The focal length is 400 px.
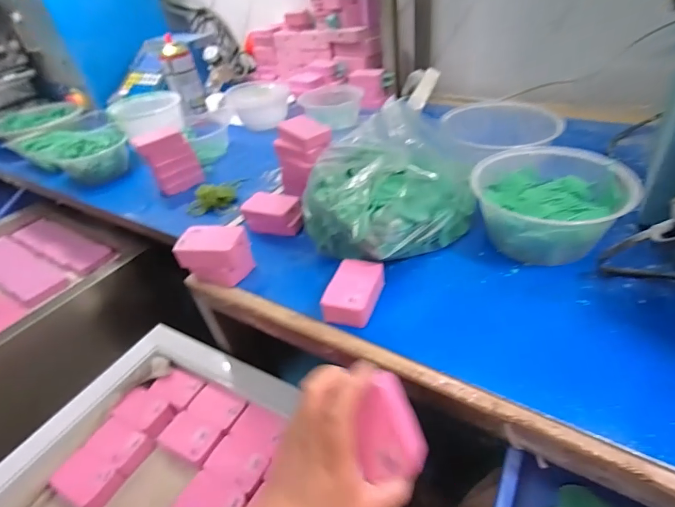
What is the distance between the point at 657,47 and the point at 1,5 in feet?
4.268

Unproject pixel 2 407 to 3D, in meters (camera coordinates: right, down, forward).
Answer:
(-0.523, 0.241, 0.659)

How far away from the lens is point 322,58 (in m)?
0.938

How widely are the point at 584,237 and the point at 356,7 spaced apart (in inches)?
27.79

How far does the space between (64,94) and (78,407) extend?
2.791ft

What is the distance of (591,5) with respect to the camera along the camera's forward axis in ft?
2.166

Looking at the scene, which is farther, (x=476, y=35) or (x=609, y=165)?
(x=476, y=35)

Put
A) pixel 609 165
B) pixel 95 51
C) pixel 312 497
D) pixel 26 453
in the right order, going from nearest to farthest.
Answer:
pixel 312 497, pixel 609 165, pixel 26 453, pixel 95 51

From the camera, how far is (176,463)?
50.8cm

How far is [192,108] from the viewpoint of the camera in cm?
91.1

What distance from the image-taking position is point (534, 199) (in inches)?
17.53

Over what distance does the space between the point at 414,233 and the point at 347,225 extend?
0.248 feet

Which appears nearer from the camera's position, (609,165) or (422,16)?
(609,165)

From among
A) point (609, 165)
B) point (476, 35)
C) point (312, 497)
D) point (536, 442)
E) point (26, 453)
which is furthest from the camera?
point (476, 35)

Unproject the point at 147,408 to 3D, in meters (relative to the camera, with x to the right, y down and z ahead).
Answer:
(-0.260, 0.213, 0.567)

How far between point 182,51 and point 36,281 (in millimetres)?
526

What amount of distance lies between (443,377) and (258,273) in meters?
0.254

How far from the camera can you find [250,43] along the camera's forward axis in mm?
1048

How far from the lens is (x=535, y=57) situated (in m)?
0.761

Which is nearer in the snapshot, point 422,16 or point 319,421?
point 319,421

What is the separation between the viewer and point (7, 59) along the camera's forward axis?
38.15 inches

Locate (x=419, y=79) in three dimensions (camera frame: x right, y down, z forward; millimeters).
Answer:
(170, -357, 813)

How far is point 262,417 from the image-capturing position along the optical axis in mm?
531
